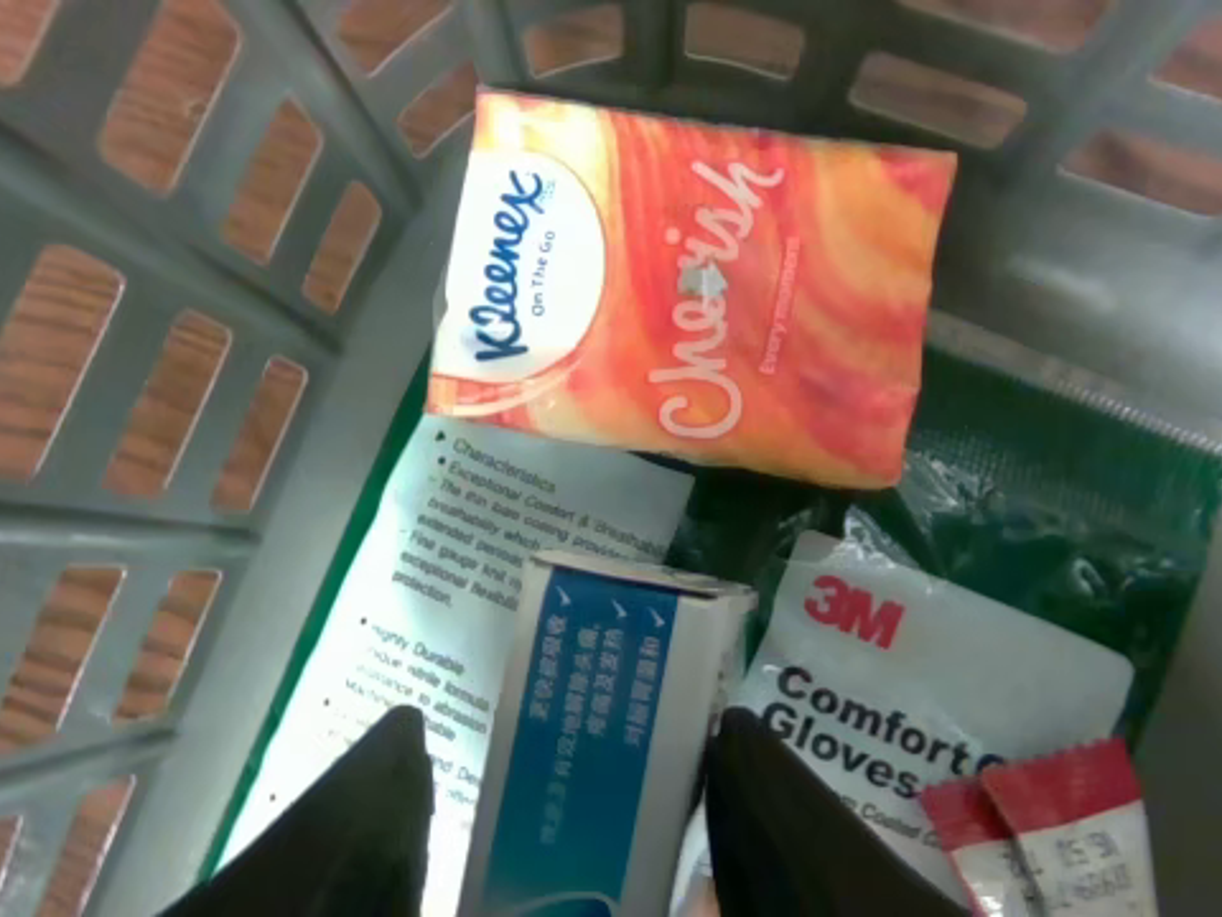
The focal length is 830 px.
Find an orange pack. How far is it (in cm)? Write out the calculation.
Pixel: (693, 258)
Opposite edges: (453, 246), (923, 325)
Size in the image = sqrt((923 - 453)**2 + (325 - 246)**2) = 477 px
Actual size ~ 7.2 cm
Distance = focal length * actual size / size in the image = 830 * 7.2 / 477 = 12.5 cm
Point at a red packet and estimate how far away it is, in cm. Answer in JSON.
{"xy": [1067, 798], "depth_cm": 12.6}
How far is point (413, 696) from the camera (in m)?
0.142
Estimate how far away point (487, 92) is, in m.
0.130
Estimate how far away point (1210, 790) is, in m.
0.138
